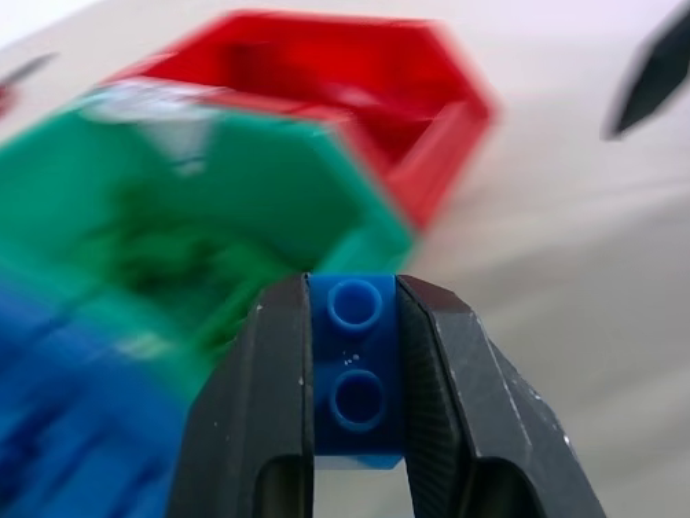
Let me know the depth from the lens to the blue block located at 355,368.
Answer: 8.2 centimetres
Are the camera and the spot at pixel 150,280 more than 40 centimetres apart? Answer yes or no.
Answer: no
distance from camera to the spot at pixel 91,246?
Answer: 27.3 centimetres
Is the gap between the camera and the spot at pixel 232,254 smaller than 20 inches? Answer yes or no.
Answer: yes
